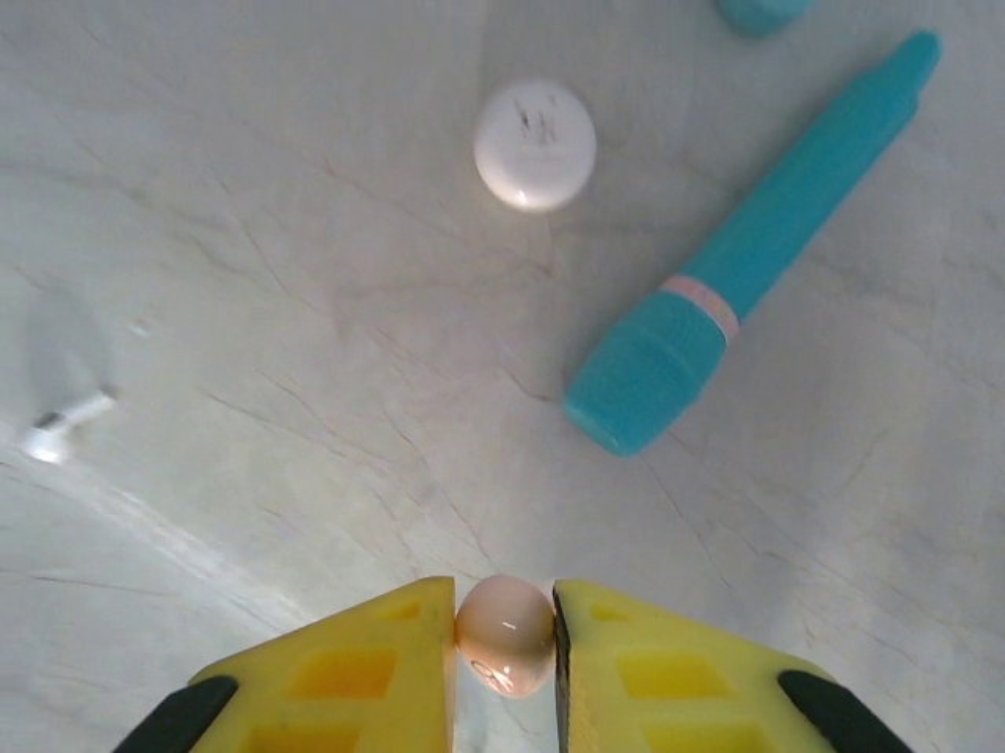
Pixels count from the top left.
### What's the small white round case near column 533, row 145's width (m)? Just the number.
0.049

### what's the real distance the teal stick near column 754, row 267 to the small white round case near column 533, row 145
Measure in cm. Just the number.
10.0

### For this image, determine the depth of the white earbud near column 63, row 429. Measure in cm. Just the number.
22.7

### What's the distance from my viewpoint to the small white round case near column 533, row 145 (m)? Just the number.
0.236

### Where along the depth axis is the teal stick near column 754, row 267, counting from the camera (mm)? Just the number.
245

